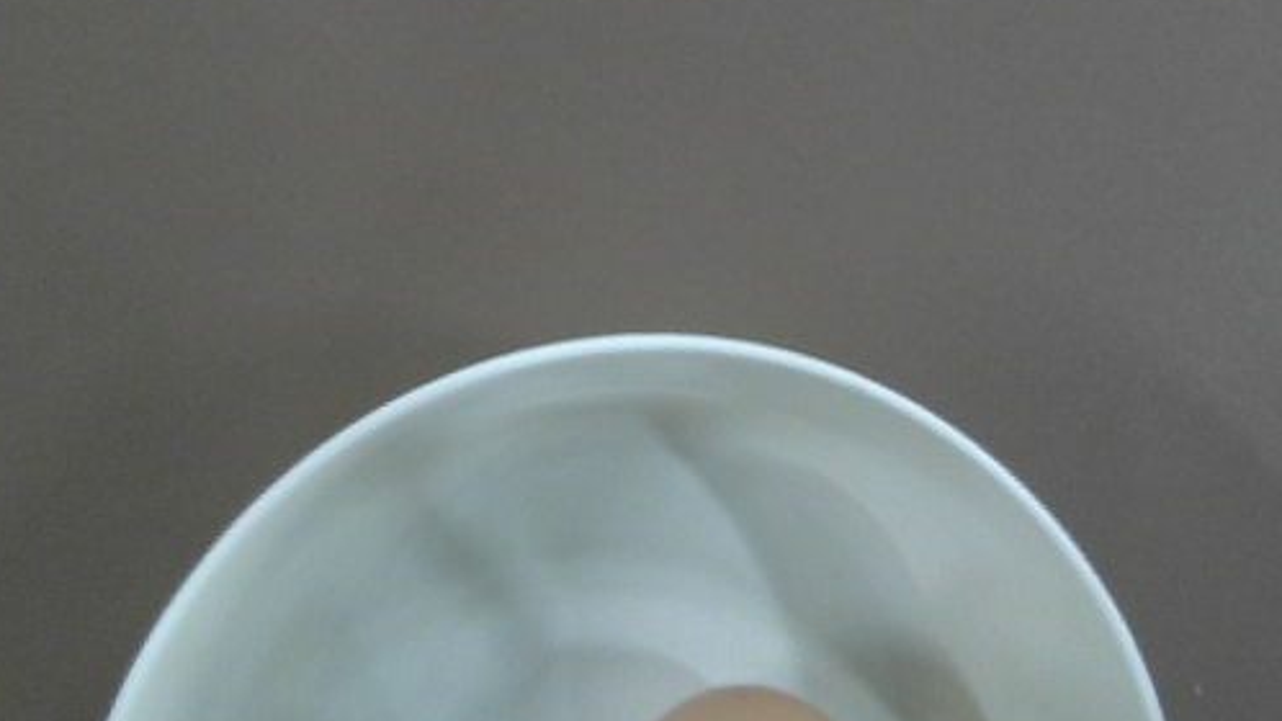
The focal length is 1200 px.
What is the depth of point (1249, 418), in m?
0.189
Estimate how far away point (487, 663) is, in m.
0.166
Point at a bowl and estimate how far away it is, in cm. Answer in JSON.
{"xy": [570, 536], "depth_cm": 16.8}
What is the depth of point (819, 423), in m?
0.158
